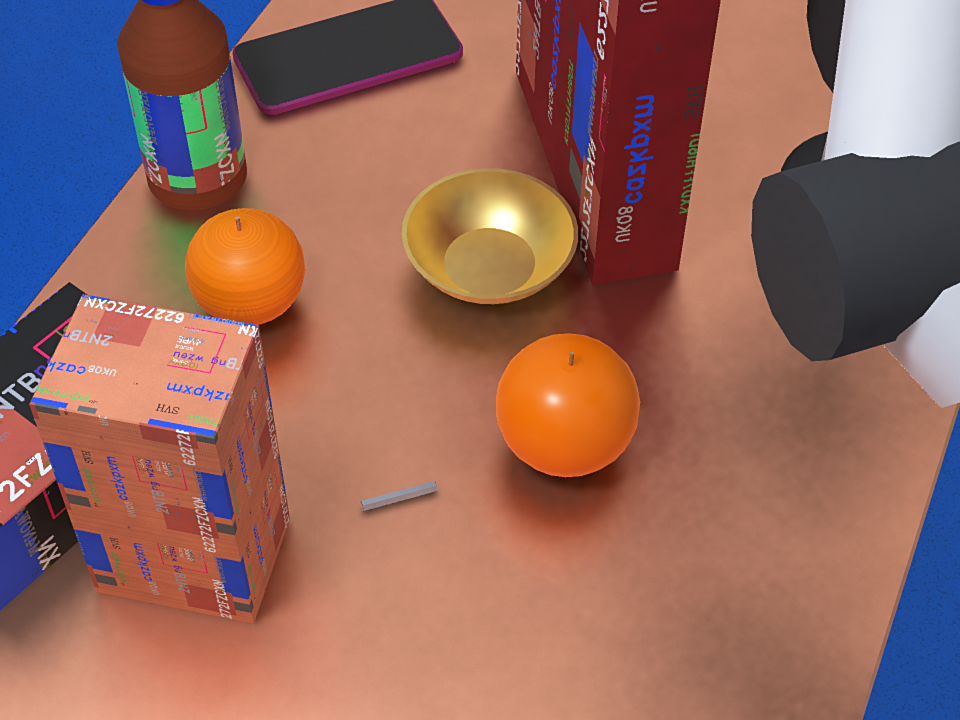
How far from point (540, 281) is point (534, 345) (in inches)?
4.23

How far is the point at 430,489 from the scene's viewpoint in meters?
0.91

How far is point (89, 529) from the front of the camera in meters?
0.82

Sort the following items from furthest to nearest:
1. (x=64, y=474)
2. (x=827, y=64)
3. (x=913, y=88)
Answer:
(x=827, y=64), (x=64, y=474), (x=913, y=88)

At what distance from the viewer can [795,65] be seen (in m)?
1.14

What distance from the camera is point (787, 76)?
3.700 ft

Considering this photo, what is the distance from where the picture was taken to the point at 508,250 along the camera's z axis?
3.347 feet

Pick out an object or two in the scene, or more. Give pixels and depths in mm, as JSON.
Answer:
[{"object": "box", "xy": [166, 455], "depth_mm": 745}]

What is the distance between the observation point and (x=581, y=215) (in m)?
1.00

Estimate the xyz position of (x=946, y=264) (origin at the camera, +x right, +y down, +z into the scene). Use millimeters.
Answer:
(197, -40, 683)

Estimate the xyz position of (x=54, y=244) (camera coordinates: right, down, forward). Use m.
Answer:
(-0.525, -0.143, 1.995)

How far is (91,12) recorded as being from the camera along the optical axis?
2265 mm

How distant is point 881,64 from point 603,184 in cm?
25.2

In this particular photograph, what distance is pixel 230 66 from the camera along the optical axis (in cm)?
99.2

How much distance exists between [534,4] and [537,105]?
0.239 feet

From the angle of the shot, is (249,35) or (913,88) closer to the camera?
(913,88)

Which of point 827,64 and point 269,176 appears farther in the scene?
point 269,176

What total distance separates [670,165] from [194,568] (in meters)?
0.35
